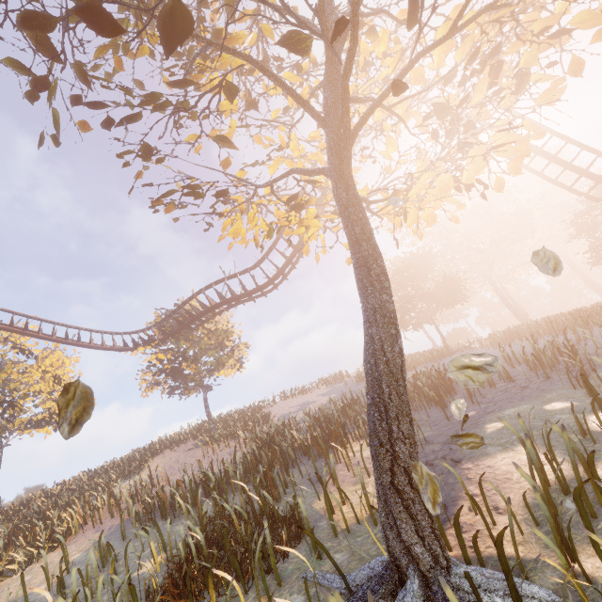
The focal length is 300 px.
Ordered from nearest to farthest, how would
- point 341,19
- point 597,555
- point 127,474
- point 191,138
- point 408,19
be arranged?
point 341,19, point 597,555, point 408,19, point 191,138, point 127,474

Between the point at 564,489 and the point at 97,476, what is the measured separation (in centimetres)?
2633

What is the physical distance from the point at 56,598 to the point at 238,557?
2.75m

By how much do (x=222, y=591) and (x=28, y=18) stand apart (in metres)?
8.30

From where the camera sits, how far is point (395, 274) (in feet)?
115

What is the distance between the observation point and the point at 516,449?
20.2 ft

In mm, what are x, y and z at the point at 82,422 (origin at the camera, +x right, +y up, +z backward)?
(-1516, -844, -2086)

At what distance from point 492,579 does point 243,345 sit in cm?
2315

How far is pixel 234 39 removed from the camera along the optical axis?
19.9 feet

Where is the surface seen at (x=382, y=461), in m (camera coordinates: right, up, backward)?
(0.91, -1.80, -3.38)

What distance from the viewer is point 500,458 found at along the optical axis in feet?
19.7

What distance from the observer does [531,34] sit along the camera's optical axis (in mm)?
4938

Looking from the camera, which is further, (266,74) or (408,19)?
(266,74)

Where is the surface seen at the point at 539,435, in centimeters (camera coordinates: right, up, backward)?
(503, -285, -635)

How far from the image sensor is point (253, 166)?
9.64 m

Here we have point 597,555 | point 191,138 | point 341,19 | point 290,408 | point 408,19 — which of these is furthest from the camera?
point 290,408

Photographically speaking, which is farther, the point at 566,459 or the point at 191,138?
the point at 191,138

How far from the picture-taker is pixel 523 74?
5.36 m

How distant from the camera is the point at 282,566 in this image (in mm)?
5105

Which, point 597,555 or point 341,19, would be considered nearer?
point 341,19

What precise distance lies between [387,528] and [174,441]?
28.0 m

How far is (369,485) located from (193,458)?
15.4 m

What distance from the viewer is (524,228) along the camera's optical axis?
37844 mm
